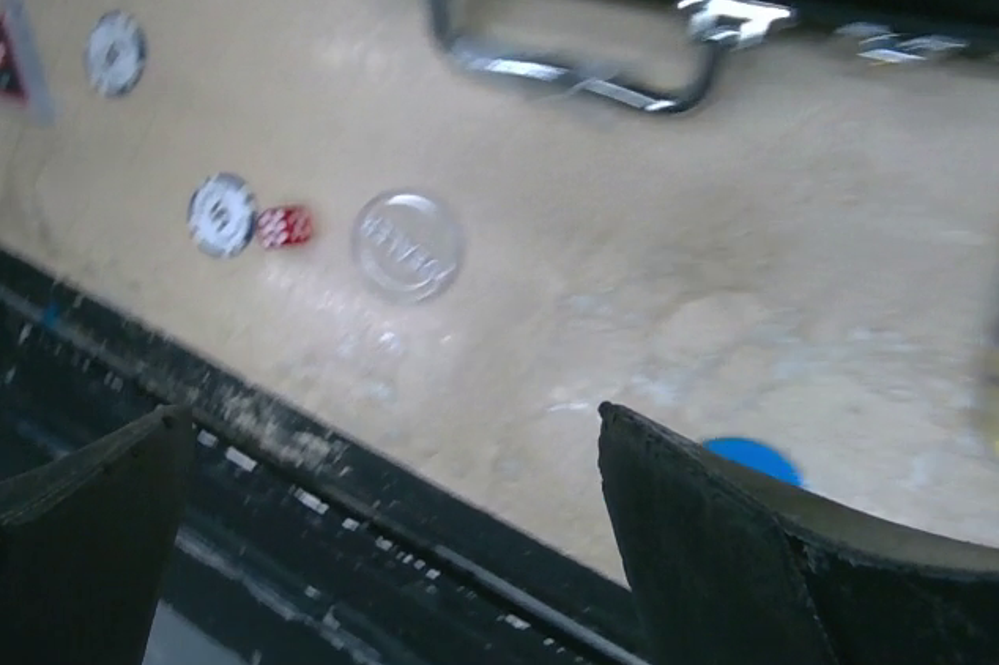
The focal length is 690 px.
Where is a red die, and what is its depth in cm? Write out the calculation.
Position in the image: (282, 221)
Edges: (257, 227), (312, 227)
Apparent span = 312 − 257 = 55 px
True span ≈ 2.6 cm
Distance from the camera = focal length × true span ÷ apparent span = 690 × 2.6 ÷ 55 = 32.6 cm
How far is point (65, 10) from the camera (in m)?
0.367
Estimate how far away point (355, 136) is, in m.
0.309
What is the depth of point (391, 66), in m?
0.296
